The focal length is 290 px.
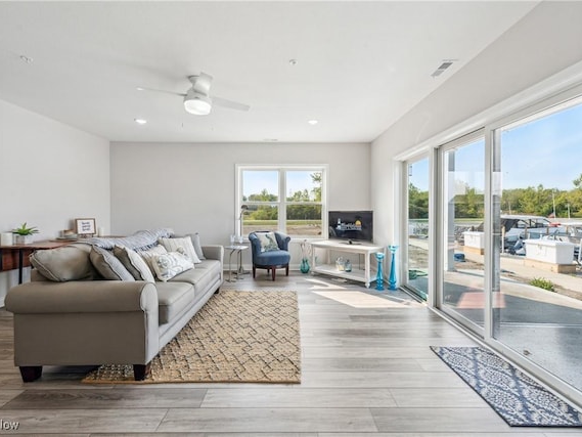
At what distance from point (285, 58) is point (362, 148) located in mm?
3609

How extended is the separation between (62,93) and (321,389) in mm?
4142

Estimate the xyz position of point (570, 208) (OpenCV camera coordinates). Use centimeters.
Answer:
(183, -7, 191)

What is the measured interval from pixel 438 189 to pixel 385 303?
62.4 inches

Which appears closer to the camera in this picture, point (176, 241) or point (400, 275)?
point (176, 241)

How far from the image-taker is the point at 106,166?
225 inches

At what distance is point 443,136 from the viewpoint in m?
3.12

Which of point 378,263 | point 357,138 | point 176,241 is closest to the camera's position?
point 176,241

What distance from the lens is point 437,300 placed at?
3547 millimetres

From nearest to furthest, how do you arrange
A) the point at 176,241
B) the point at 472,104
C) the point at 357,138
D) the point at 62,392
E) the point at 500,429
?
the point at 500,429 < the point at 62,392 < the point at 472,104 < the point at 176,241 < the point at 357,138

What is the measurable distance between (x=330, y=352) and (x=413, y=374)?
654 mm

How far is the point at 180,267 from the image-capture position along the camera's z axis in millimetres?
3218

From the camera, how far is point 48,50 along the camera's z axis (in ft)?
8.10

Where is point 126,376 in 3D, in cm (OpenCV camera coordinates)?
(-120, 115, 211)

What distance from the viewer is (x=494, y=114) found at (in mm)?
2368

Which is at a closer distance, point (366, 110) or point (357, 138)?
point (366, 110)

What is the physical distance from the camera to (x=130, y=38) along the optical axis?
2.29 m

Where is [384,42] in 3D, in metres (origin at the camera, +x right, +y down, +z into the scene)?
(0.75, -1.42, 2.35)

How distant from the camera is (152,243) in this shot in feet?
11.7

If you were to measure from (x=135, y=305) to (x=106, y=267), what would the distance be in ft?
1.58

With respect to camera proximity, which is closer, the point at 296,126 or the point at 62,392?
the point at 62,392

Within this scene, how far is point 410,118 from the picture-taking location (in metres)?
3.96

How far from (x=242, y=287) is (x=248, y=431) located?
3086mm
